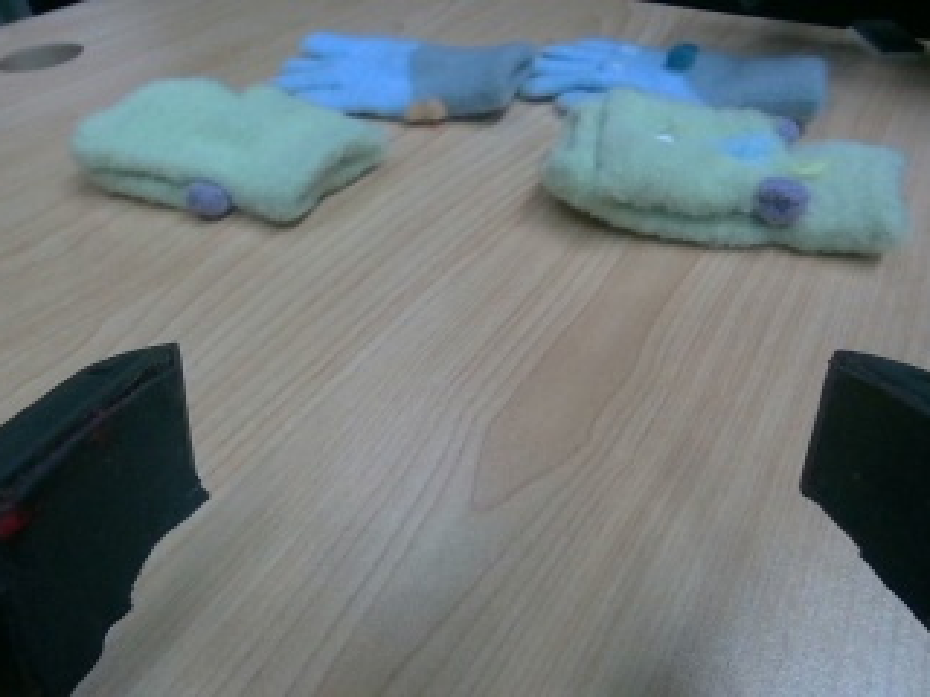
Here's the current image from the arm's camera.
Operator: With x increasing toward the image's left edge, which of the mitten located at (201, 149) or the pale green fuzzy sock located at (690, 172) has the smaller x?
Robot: The pale green fuzzy sock.
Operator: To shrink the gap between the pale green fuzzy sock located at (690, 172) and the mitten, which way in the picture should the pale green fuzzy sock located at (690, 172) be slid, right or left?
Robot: Left.
